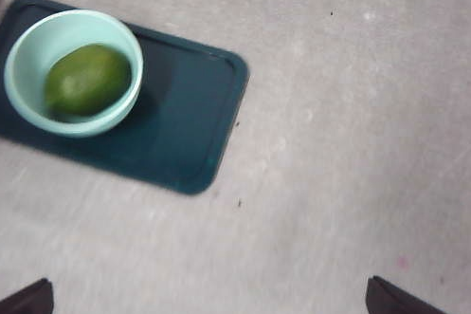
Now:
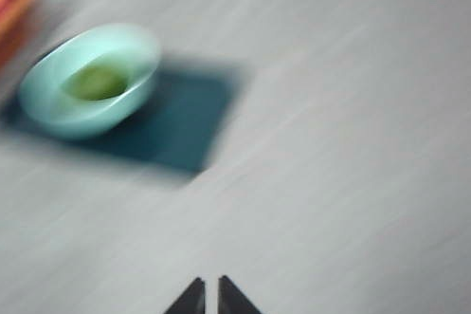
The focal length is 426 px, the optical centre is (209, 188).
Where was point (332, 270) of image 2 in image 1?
[342, 304]
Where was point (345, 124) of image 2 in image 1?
[369, 128]
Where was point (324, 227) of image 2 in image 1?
[338, 255]
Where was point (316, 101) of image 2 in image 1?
[340, 94]
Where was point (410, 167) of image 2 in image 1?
[431, 187]
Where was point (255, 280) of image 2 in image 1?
[267, 312]
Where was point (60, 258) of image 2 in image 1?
[67, 280]
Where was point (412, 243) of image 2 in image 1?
[422, 277]
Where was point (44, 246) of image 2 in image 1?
[48, 265]
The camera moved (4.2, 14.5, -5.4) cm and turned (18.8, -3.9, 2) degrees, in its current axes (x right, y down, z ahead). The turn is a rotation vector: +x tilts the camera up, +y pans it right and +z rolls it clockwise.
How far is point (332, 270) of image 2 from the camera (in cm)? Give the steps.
In image 1: (342, 304)
Lens distortion: small
Corrected for the turn = (342, 304) rotated by (-18.8, 3.9, -2) degrees = (407, 475)
Parallax in y = 475 - 270 = 205 px
Pixels from centre = 475 - 188 = 287 px
Depth = (focal length · move down - pixels from centre · move ahead) / parallax = (426 · 14.5 - 287 · (-5.4)) / 205 = (6177 - (-1549.8)) / 205 = 7726.8 / 205 = 37.7 cm
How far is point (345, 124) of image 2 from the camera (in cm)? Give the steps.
In image 1: (369, 128)
Lens distortion: small
Corrected for the turn = (369, 128) rotated by (-18.8, 3.9, -2) degrees = (404, 263)
Parallax in y = 263 - 124 = 139 px
Pixels from centre = 263 - 188 = 75 px
Depth = (focal length · move down - pixels from centre · move ahead) / parallax = (426 · 14.5 - 75 · (-5.4)) / 139 = (6177 - (-405)) / 139 = 6582 / 139 = 47.4 cm
